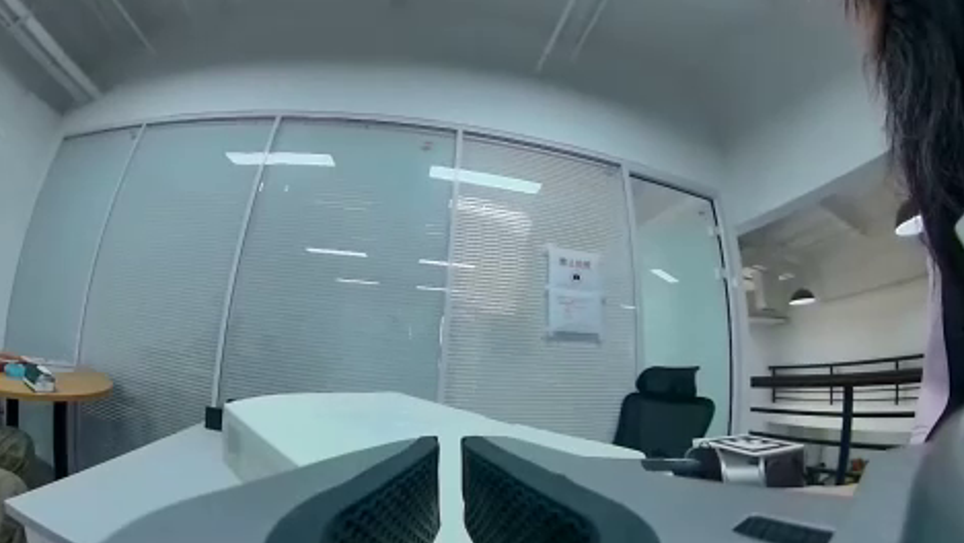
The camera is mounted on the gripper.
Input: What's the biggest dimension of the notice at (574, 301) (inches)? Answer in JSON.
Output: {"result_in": 18.1}
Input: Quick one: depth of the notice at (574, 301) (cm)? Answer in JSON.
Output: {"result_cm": 153.0}
